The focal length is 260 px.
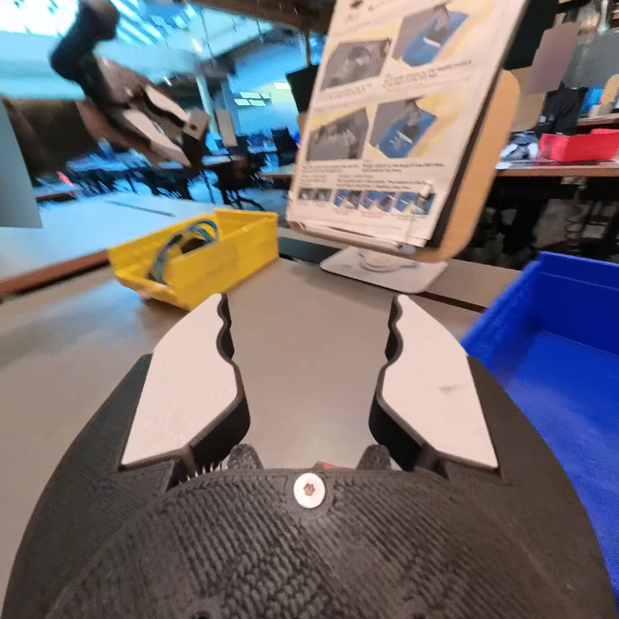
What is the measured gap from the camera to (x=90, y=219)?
1.04 m

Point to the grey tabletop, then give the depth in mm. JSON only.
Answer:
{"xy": [301, 351], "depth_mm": 363}

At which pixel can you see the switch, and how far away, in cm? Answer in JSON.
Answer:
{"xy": [196, 134], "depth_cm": 37.9}

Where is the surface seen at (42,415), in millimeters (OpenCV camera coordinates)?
(-324, 128, 315)

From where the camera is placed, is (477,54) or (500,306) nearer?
(500,306)

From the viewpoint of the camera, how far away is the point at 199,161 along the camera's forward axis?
1.370 ft

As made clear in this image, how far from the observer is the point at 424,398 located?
0.238 ft

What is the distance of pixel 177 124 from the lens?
0.41 metres

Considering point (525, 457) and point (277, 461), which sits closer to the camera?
point (525, 457)

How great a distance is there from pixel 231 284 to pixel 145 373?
18.74 inches

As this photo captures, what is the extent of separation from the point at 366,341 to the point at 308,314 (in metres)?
0.11

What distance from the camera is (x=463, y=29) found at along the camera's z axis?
0.33 metres

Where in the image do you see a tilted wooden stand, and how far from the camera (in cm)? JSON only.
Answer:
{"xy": [491, 155], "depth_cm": 31.7}

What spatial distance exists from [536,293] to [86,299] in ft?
2.64

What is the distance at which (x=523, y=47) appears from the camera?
102.8 cm

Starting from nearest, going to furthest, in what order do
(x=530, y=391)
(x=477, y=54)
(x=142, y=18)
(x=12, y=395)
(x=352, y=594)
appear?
(x=352, y=594) < (x=530, y=391) < (x=477, y=54) < (x=12, y=395) < (x=142, y=18)

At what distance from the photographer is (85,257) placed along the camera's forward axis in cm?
67.4

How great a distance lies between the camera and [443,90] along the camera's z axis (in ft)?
1.13

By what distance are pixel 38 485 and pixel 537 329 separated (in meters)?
0.59

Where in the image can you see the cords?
(181, 244)

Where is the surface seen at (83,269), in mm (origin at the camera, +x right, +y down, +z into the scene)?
(-616, -108, 707)

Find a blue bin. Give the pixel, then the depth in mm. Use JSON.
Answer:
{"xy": [552, 335], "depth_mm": 337}
